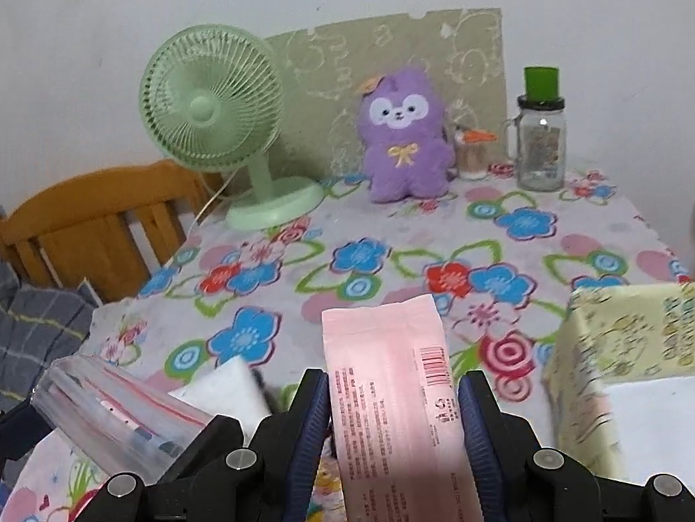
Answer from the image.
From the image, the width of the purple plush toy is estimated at 12.3 cm.
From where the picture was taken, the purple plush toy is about 57.6 cm away.
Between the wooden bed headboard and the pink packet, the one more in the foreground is the pink packet.
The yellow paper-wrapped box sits 24.3 cm from the camera.
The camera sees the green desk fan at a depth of 44.0 cm.
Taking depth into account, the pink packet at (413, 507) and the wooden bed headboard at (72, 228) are 110.6 cm apart.
